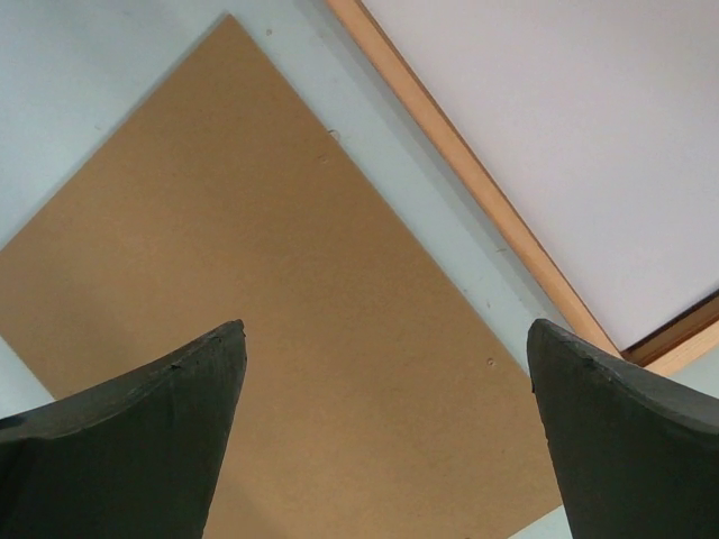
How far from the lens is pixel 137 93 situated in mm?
350

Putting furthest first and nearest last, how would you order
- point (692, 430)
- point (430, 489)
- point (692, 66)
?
point (430, 489)
point (692, 66)
point (692, 430)

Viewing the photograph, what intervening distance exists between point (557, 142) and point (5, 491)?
1.009ft

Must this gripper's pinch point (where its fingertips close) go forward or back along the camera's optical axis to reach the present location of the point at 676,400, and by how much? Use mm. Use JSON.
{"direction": "back", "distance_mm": 69}

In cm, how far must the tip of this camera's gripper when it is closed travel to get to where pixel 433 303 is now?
18.4

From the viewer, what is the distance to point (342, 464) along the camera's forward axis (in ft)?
1.18

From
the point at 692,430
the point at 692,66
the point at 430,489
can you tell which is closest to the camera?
the point at 692,430

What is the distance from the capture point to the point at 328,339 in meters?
0.35

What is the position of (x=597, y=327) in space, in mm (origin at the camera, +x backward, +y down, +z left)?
(-297, 37, -151)

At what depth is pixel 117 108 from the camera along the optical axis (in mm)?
354

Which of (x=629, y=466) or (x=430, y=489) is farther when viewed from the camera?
(x=430, y=489)

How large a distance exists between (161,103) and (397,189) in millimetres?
177

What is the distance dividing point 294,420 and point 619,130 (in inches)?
11.69

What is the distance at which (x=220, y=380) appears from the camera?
12.9 centimetres

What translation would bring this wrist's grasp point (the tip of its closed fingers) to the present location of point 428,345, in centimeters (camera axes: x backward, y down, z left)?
(-18.4, 3.3, -4.0)

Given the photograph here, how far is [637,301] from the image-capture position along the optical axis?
0.30 meters

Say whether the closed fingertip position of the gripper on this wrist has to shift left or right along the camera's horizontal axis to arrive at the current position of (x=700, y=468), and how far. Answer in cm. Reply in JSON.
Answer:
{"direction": "right", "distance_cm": 3.9}

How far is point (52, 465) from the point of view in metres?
0.07

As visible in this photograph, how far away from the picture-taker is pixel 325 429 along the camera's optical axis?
0.36 metres

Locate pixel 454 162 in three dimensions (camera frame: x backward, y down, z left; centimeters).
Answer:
(-29.7, -6.7, -5.9)

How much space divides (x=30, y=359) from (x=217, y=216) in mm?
202

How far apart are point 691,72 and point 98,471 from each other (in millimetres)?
345

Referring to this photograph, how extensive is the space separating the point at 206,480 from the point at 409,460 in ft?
0.84

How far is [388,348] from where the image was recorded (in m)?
0.34

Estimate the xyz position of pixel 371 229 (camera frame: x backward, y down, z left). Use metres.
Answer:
(-0.329, -0.027, -0.009)

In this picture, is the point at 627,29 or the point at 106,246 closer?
the point at 627,29

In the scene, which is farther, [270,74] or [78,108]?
[78,108]
